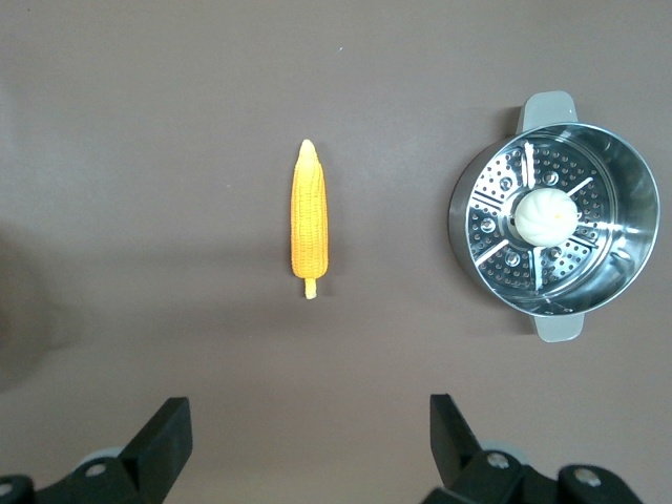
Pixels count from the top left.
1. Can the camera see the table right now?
Yes
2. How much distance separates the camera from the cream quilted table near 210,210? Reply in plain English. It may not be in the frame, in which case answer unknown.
unknown
